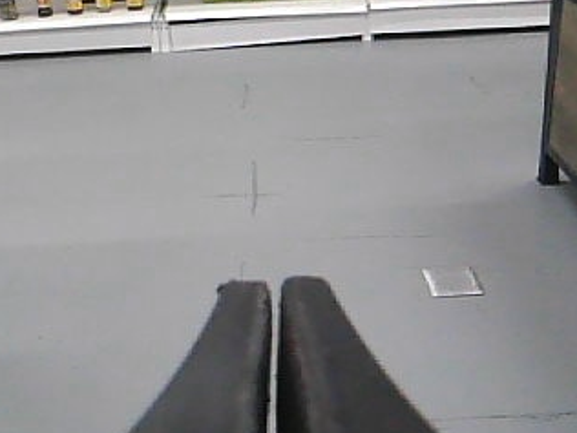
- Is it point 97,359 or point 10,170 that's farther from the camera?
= point 10,170
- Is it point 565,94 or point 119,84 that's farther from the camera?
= point 119,84
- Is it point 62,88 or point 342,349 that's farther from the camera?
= point 62,88
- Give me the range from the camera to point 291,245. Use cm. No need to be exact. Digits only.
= 227
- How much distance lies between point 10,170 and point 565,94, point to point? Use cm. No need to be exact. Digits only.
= 165
